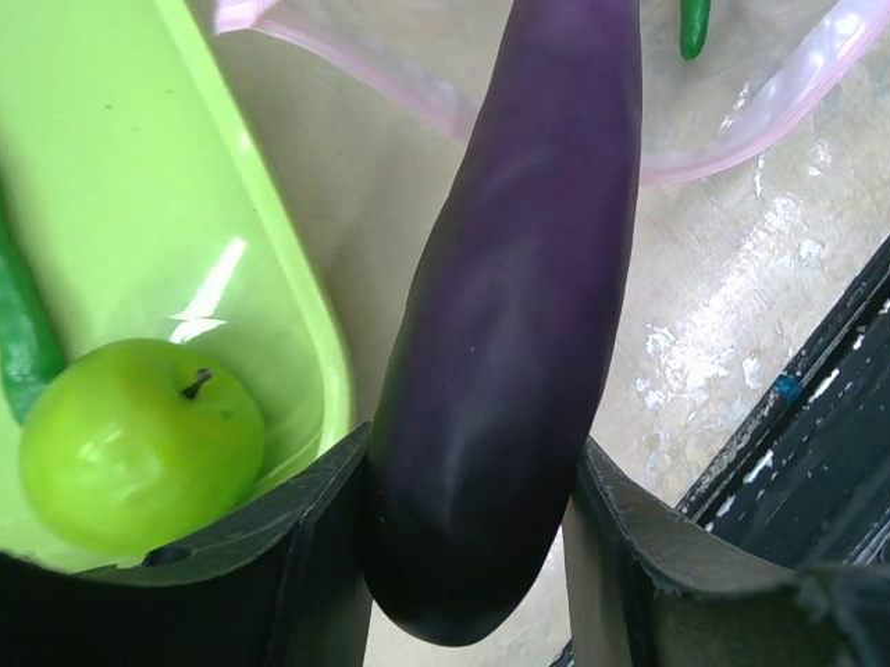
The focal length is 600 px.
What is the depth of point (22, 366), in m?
0.248
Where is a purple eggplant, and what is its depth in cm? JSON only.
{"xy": [512, 313], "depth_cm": 11.1}
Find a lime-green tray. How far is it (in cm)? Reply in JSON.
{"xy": [156, 236], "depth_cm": 26.1}
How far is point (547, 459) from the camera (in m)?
0.114
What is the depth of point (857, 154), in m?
0.255
